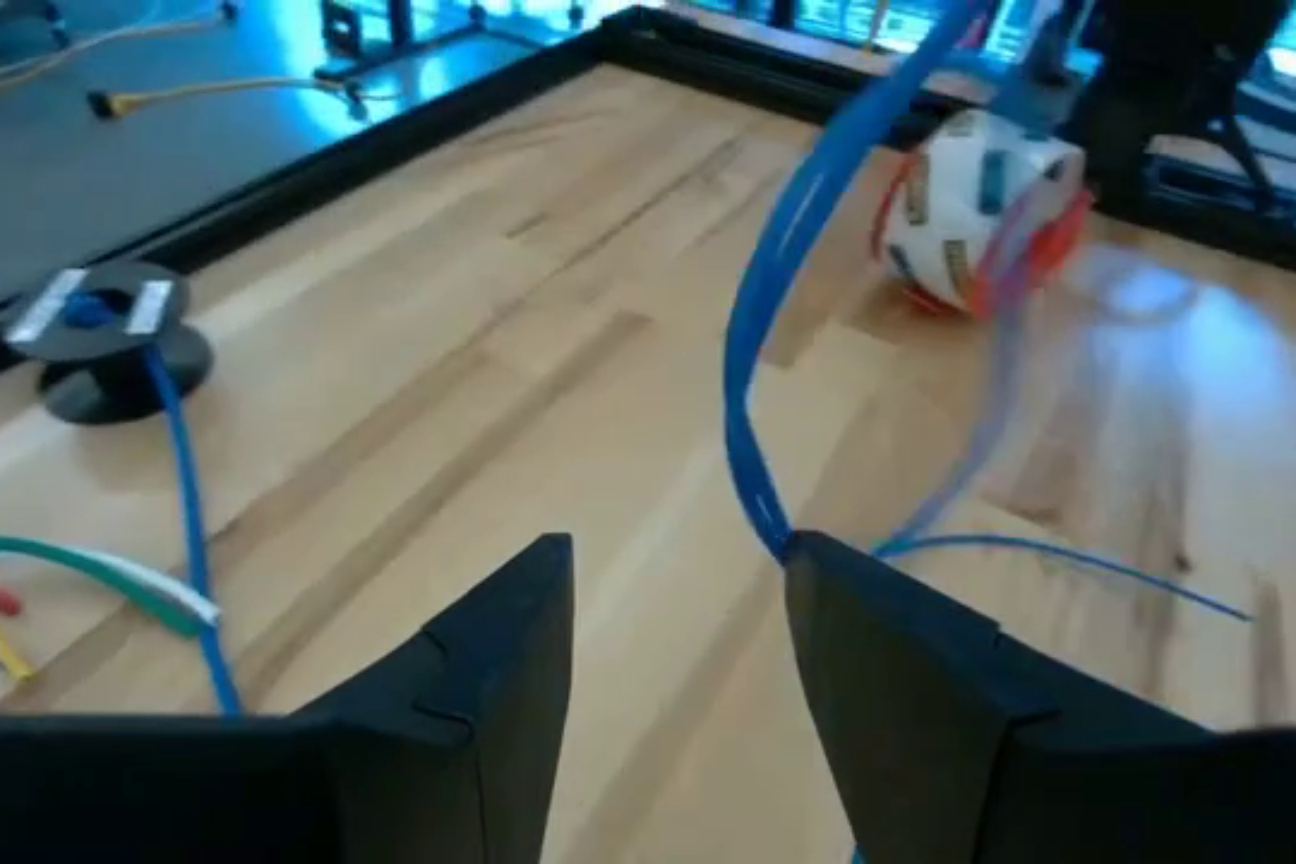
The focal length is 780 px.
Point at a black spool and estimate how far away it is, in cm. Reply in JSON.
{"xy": [106, 313], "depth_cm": 30.8}
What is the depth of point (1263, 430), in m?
0.352
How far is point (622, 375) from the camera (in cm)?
35.0
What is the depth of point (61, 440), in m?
0.300
